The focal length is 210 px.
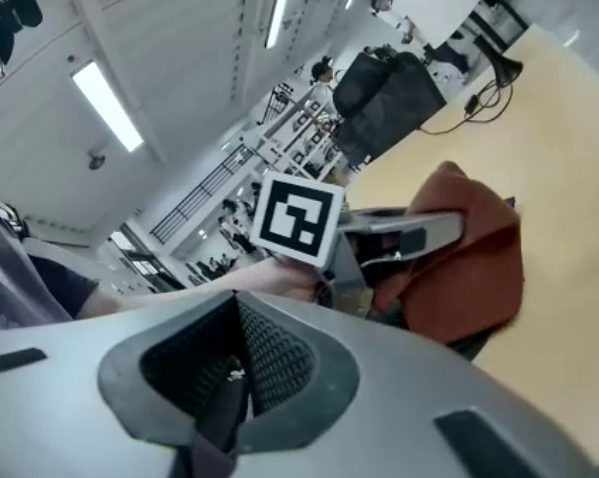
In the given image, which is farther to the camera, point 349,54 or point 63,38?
point 349,54

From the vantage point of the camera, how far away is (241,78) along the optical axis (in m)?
2.890

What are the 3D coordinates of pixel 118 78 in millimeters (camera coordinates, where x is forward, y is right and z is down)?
(1044, -1494, -1344)

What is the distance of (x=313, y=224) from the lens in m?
0.169

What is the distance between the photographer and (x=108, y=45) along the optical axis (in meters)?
0.730

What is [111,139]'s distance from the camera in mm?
1651

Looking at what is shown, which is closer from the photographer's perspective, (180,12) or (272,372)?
(272,372)

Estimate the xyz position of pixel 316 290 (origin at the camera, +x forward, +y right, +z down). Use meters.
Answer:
(0.211, 0.017, 0.049)

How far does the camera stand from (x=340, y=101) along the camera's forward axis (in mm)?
987

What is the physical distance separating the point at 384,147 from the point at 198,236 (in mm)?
3671

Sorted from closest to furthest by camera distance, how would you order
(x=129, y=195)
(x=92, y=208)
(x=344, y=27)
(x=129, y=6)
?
(x=129, y=6), (x=92, y=208), (x=129, y=195), (x=344, y=27)

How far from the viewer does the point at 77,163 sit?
1442 mm

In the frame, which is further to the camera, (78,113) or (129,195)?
(129,195)

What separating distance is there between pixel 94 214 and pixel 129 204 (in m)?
0.618

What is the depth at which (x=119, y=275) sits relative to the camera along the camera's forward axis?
2.083 m

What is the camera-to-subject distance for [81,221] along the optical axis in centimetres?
215.9

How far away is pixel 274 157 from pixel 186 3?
2.666 metres

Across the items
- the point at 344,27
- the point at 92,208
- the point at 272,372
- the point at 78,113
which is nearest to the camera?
the point at 272,372

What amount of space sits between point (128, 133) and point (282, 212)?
231.3 centimetres

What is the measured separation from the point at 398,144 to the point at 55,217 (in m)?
3.626

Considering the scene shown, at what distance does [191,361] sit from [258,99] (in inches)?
170.34

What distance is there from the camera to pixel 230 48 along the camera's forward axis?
215.6 cm

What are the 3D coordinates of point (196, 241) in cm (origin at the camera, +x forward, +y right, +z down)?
(382.6, -196.6, 9.8)
